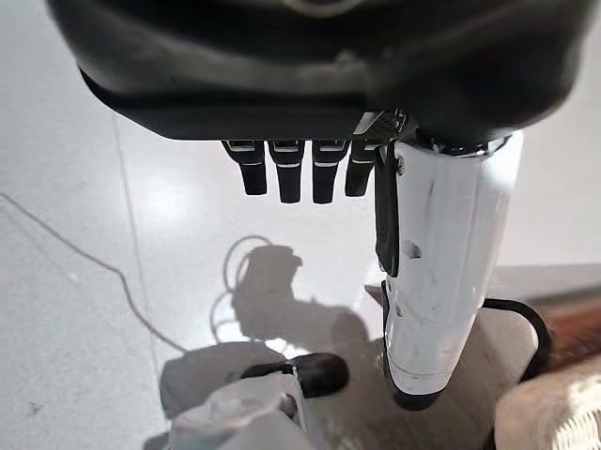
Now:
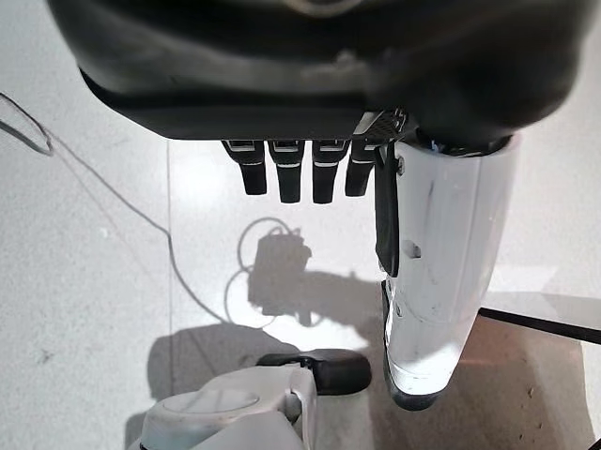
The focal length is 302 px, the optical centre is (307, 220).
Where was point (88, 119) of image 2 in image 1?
[41, 168]
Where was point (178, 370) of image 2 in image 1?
[168, 398]
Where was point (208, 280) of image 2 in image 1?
[185, 307]
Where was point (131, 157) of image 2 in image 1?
[91, 200]
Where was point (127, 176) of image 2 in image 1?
[89, 220]
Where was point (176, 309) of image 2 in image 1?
[157, 341]
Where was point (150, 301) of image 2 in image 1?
[131, 337]
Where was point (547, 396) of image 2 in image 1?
[505, 358]
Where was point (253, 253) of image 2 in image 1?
[224, 275]
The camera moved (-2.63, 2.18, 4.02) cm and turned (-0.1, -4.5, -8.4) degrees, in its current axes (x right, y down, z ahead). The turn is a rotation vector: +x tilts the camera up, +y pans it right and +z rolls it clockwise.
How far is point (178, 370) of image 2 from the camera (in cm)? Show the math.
Match in image 1: (168, 398)
Lens distortion: small
Corrected for the turn = (168, 398) rotated by (0.1, 4.5, 8.4) degrees = (173, 371)
Parallax in x = 173 - 178 = -5 px, too small to triangulate
Estimated depth ≈ 47.4 cm
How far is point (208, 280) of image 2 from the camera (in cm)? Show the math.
Match in image 1: (185, 307)
Lens distortion: small
Corrected for the turn = (185, 307) rotated by (0.1, 4.5, 8.4) degrees = (201, 287)
Parallax in x = 201 - 208 = -7 px, too small to triangulate
Estimated depth ≈ 51.6 cm
